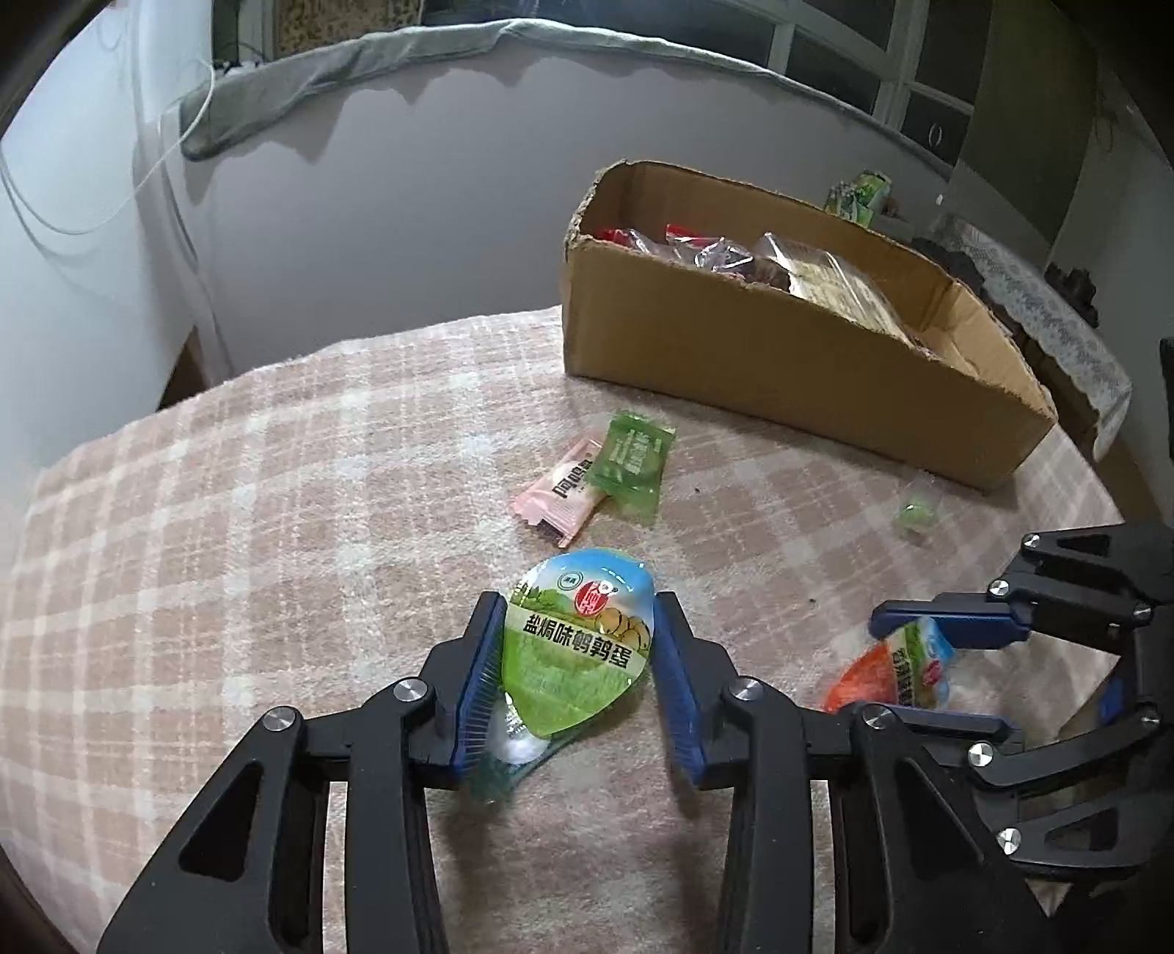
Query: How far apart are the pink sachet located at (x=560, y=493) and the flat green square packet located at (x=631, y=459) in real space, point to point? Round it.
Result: ~3 cm.
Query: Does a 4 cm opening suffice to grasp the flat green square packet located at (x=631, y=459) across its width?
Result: Yes.
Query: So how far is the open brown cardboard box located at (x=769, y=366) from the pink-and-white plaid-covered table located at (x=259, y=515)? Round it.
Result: ~20 cm.
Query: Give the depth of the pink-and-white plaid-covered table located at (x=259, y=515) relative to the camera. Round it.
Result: ~14 cm.
